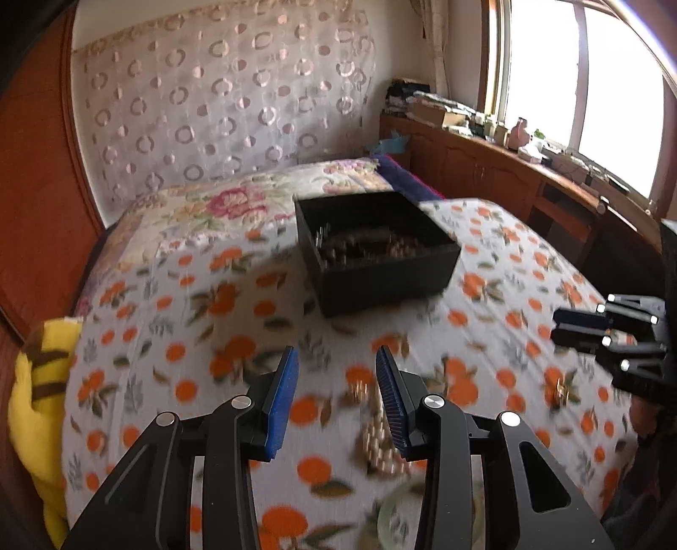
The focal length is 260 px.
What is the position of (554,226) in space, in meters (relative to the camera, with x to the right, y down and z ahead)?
(1.363, -0.393, 1.189)

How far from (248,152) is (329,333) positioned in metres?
1.986

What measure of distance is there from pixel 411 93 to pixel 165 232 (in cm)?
194.6

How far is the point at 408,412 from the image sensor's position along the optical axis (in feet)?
0.232

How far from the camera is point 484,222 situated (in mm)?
363

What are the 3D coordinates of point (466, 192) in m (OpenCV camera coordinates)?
(0.804, -0.600, 1.407)

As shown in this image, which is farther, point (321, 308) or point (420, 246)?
point (420, 246)

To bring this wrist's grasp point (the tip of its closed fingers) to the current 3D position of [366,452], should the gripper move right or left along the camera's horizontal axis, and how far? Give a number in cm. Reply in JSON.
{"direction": "right", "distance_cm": 1.9}

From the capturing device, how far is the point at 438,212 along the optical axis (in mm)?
375

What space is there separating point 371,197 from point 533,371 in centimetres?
25.2

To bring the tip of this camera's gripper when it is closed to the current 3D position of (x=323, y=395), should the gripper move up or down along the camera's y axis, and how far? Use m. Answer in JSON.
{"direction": "down", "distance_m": 0.041}

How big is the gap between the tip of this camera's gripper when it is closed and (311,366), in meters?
0.068

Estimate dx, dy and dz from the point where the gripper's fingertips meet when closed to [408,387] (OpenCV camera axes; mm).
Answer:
(24, 0, -48)

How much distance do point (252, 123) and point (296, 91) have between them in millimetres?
417

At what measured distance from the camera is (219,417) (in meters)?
0.069

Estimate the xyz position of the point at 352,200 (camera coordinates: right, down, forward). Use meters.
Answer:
(0.016, -0.100, 0.284)

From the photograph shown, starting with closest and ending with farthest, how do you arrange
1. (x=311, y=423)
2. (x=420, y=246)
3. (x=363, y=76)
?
(x=311, y=423)
(x=420, y=246)
(x=363, y=76)

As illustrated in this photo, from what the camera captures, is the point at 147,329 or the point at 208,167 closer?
the point at 147,329

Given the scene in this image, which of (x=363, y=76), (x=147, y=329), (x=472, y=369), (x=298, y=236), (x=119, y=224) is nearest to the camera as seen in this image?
(x=472, y=369)

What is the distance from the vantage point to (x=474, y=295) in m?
0.247

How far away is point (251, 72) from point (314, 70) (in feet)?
1.550

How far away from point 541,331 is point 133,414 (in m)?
0.388

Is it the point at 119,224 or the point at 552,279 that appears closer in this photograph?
the point at 552,279

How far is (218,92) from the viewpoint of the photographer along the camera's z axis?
131.0 centimetres

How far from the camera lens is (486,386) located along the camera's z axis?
0.568ft

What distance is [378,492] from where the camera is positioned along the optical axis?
4.82 inches

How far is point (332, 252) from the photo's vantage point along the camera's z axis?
25.4 centimetres
